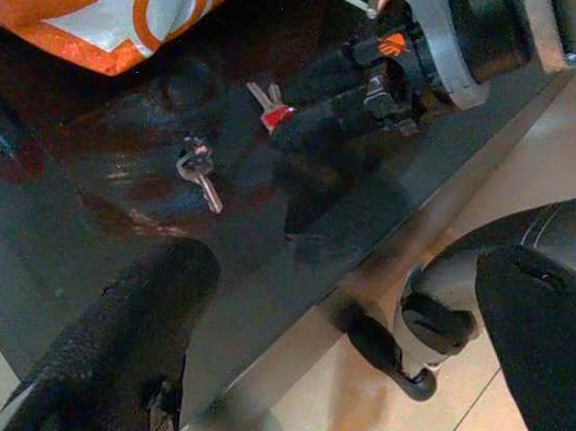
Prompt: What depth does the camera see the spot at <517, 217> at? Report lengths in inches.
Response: That's 14.1 in.

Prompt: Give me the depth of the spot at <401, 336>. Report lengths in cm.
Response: Estimated at 49.6 cm.

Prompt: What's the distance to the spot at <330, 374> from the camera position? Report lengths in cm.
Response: It's 69.7 cm away.

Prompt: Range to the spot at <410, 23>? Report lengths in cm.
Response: The depth is 17.0 cm.

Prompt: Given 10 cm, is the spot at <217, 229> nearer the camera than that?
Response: no

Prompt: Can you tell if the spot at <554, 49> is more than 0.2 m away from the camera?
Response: no

